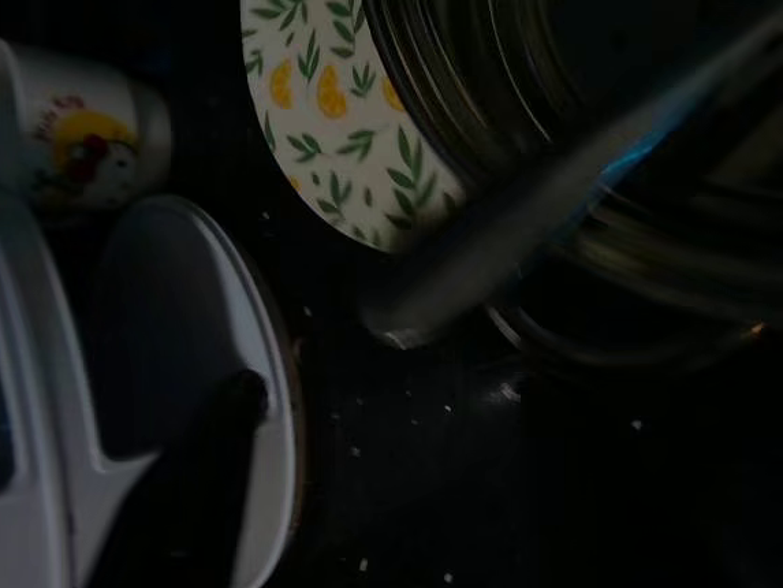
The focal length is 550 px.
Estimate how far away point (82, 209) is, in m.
0.31
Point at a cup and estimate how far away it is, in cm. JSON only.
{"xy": [77, 133], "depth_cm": 27.5}
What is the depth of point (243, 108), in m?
0.26
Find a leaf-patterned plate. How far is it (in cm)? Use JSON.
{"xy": [353, 153], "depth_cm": 19.8}
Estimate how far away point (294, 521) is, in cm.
24.3
